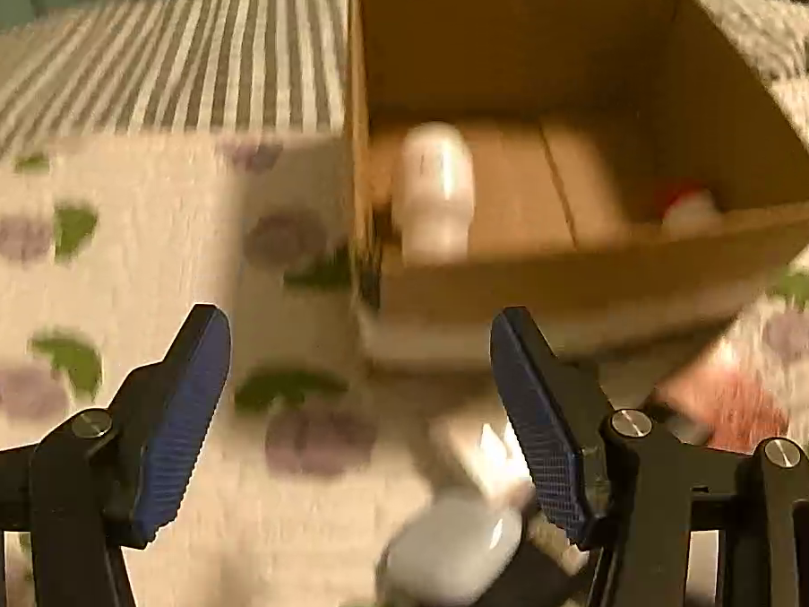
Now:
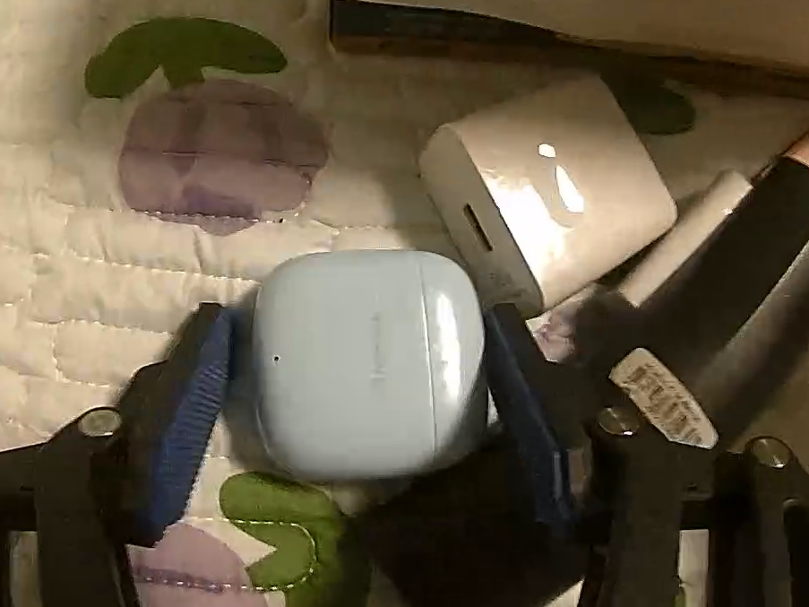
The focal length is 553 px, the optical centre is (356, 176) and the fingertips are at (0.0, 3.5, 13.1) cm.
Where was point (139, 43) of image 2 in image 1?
[260, 376]
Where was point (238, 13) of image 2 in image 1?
[315, 355]
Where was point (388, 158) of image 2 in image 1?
[410, 433]
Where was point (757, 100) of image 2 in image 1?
[653, 350]
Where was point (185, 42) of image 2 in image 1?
[288, 376]
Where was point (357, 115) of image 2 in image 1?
[391, 411]
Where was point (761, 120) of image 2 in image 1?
[658, 362]
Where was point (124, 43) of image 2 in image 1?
[251, 377]
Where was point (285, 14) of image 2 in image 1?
[342, 354]
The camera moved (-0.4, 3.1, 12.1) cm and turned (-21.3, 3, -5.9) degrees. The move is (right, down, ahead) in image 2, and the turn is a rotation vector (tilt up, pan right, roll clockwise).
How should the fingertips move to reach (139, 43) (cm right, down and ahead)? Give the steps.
Match in image 1: (260, 376)
Lens distortion: too large to triangulate
Estimated depth ≈ 13.7 cm
Right of the camera ≈ -5.8 cm
Down from the camera ≈ -3.6 cm
From the fingertips = (right, down, depth) - fingertips = (-5.8, -3.6, 13.7) - (0.0, 3.5, 13.1) = (-5.8, -7.1, 0.6) cm
Between the fingers? no
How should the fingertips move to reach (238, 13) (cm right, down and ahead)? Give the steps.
Match in image 1: (315, 355)
Lens distortion: too large to triangulate
Estimated depth ≈ 14.7 cm
Right of the camera ≈ -3.3 cm
Down from the camera ≈ -4.5 cm
From the fingertips = (right, down, depth) - fingertips = (-3.3, -4.5, 14.7) - (0.0, 3.5, 13.1) = (-3.3, -8.0, 1.6) cm
Between the fingers? no
